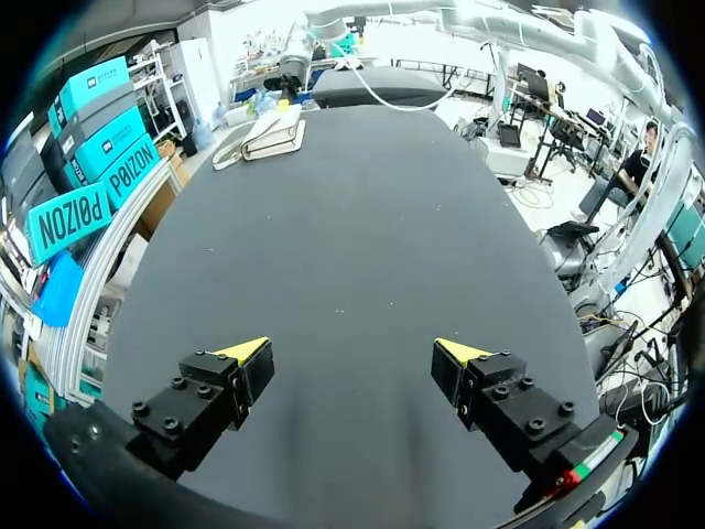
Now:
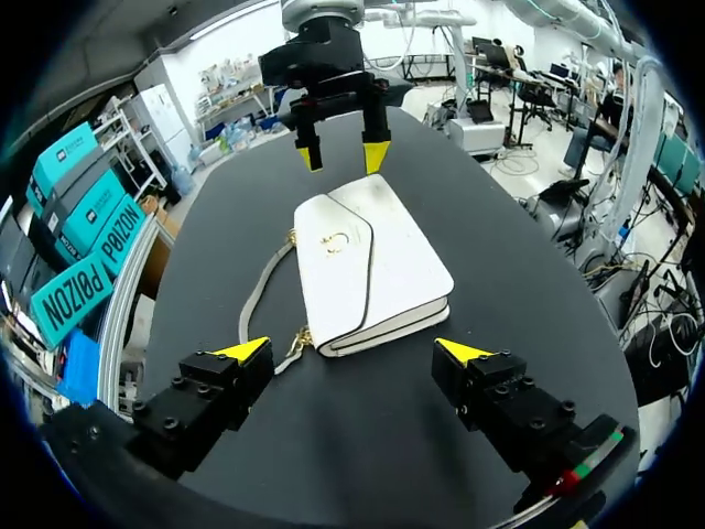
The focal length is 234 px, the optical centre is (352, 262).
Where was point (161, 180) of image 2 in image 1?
[182, 130]
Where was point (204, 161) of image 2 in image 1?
[228, 121]
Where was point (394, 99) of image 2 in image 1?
[429, 103]
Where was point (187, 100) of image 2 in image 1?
[225, 59]
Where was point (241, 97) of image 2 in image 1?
[278, 68]
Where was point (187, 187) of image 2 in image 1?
[206, 142]
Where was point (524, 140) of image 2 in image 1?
[545, 175]
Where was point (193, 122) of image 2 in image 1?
[226, 82]
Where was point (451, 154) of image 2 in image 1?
[474, 168]
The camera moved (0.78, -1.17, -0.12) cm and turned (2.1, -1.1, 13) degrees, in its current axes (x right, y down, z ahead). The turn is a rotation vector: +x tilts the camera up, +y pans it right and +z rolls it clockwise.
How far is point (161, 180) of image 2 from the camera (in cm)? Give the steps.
In image 1: (182, 130)
Lens distortion: too large to triangulate
Depth: about 252.0 cm
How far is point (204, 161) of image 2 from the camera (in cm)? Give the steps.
In image 1: (228, 121)
Lens distortion: too large to triangulate
Depth: about 327.5 cm
